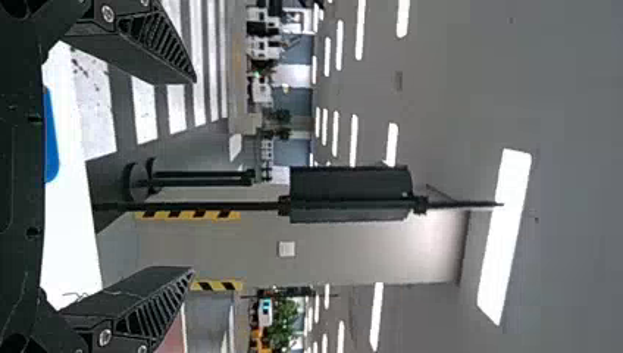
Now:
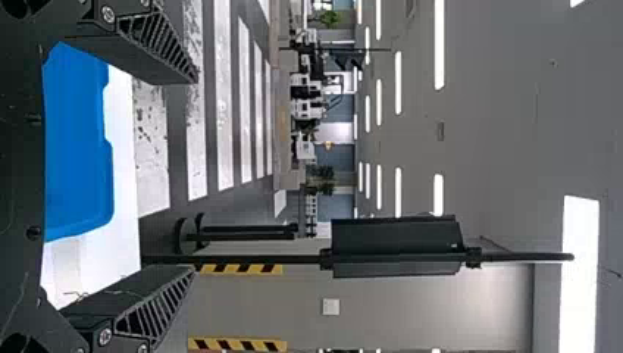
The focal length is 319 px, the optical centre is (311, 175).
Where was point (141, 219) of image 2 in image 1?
[88, 163]
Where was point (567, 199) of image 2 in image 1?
[505, 152]
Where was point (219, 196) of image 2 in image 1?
[171, 139]
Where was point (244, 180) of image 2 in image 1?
[198, 122]
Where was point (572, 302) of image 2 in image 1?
[497, 242]
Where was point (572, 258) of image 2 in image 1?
[502, 205]
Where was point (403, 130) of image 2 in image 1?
[362, 76]
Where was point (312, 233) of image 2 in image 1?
[267, 177]
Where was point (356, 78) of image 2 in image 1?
[316, 17]
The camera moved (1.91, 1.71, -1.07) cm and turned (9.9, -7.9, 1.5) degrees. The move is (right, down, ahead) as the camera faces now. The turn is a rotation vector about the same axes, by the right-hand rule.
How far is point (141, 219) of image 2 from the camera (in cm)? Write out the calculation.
Same point in image 1: (88, 163)
Lens distortion: small
With the camera's turn undone = (88, 163) rotated by (-9.9, 7.9, -1.5) degrees = (147, 222)
Disparity in x = 147 - 141 = 6 px, too small to triangulate
Depth by eye ~ 197.0 cm
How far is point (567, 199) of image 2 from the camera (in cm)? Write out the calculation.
Same point in image 1: (505, 152)
Lens distortion: small
With the camera's turn undone = (505, 152) rotated by (-9.9, 7.9, -1.5) degrees = (572, 202)
Disparity in x = 572 - 567 = 5 px, too small to triangulate
Depth by eye ~ 202.6 cm
